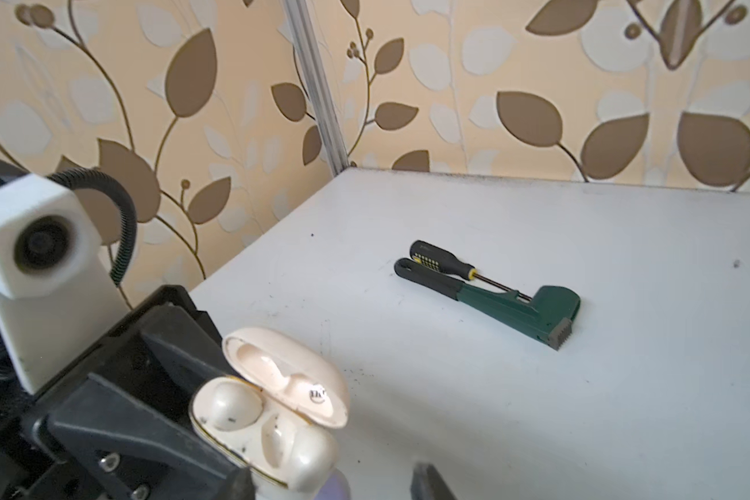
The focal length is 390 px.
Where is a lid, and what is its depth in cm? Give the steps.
Location: (278, 365)
Endpoints: (229, 334), (348, 409)
Size in the image = √((348 - 229)² + (409 - 334)²) = 141 px
Real size ≈ 5.3 cm
Distance = focal length × real size / size in the image = 390 × 5.3 / 141 = 14.7 cm
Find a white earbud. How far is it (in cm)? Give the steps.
Location: (235, 410)
Endpoints: (210, 402), (262, 410)
Size in the image = √((262 - 210)² + (410 - 402)²) = 53 px
Real size ≈ 1.8 cm
Distance = focal length × real size / size in the image = 390 × 1.8 / 53 = 13.2 cm
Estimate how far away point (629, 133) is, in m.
0.519
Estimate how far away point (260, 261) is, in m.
0.680
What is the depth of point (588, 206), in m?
0.523
